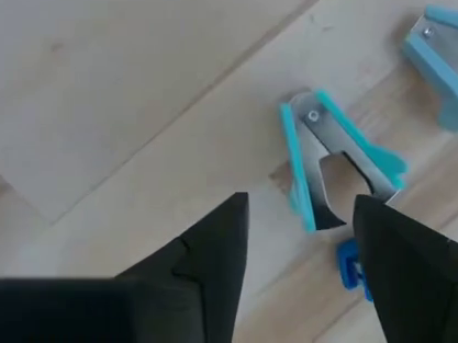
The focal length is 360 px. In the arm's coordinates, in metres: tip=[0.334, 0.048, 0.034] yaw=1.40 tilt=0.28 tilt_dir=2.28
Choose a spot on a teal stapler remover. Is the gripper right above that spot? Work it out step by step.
Teal stapler remover: pixel (334, 162)
Spot straight below the gripper: (273, 175)
Offset right in the picture: about 0.028 m
Offset up in the picture: about 0.005 m
Picture right, in the arm's axes = (cos(yaw), sin(yaw)) = (cos(1.40), sin(1.40)) = (0.170, 0.985)
Picture up, in the arm's axes = (-sin(yaw), cos(yaw)) = (-0.985, 0.170)
Move = offset right * picture right + offset up * picture up = 0.028 * (0.170, 0.985) + 0.005 * (-0.985, 0.170) = (0.000, 0.028) m
Goal = tip + move = (0.334, 0.048) + (0.000, 0.028) = (0.334, 0.076) m
Length of the move = sqrt(0.000^2 + 0.028^2) = 0.028 m
Lined up (within 0.02 m)? 0.028 >= 0.02, so no
